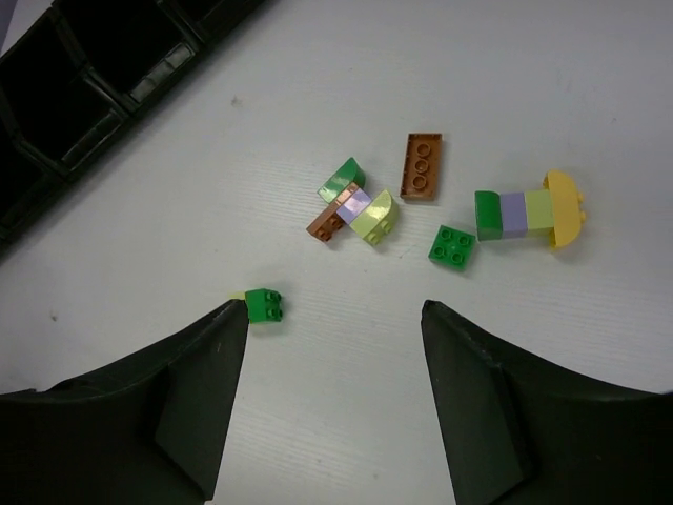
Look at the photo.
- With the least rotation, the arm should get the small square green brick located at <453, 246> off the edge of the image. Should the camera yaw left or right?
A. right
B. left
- B
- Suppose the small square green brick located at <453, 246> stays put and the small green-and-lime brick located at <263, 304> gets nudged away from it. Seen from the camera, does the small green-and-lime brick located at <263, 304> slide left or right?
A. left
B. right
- A
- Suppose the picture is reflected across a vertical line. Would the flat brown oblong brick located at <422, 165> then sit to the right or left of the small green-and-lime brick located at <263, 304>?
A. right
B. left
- B
